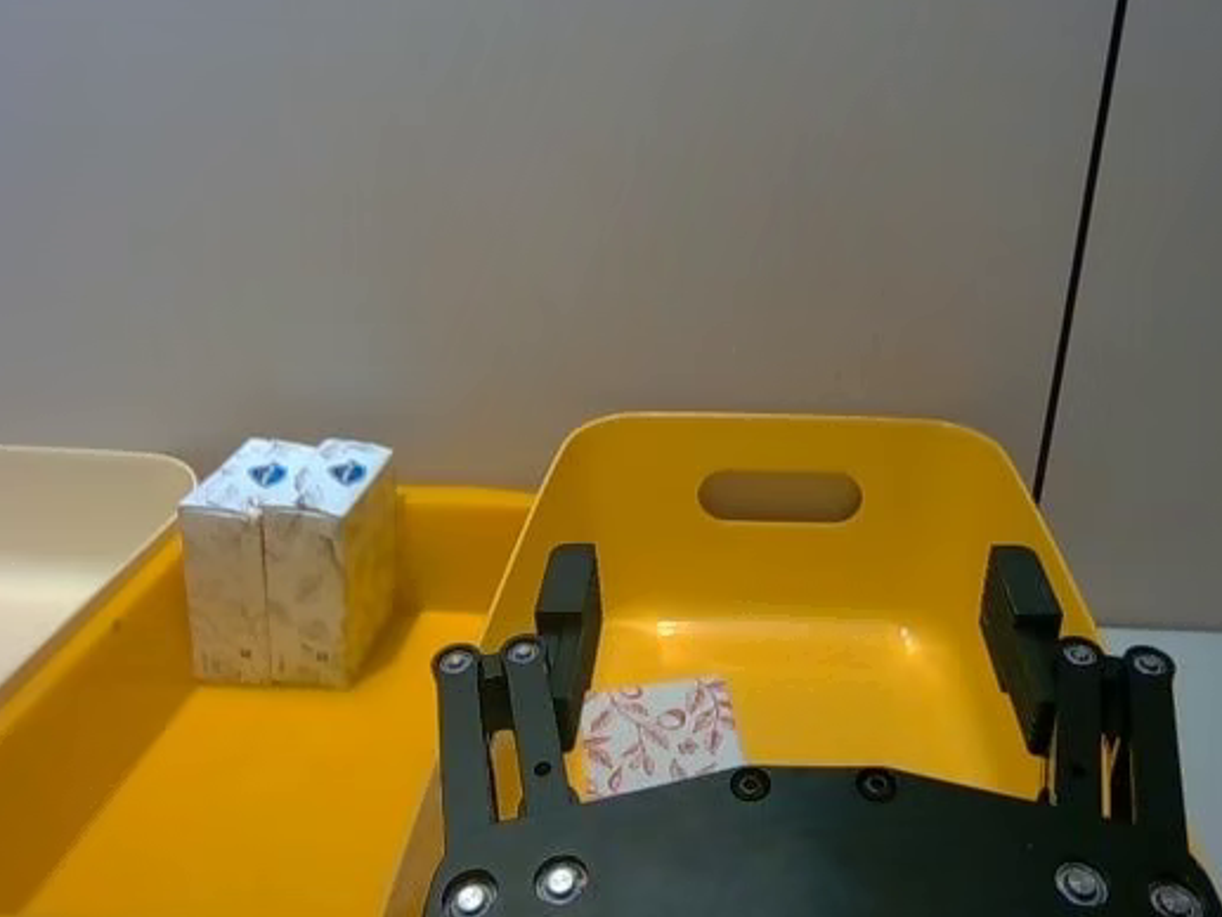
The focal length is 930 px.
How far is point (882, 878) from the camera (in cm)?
10.8
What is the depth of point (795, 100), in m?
0.388
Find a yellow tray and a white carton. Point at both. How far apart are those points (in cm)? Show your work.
Yellow tray: pixel (161, 814), depth: about 36.9 cm
White carton: pixel (332, 542), depth: about 39.4 cm
Gap in the image plane: about 12.1 cm
Depth gap = 39.4 - 36.9 = 2.5 cm
Total distance = sqrt(gap in the image plane^2 + depth gap^2) = sqrt(12.1^2 + 2.5^2) = 12.4 cm
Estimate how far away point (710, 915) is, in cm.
10.5
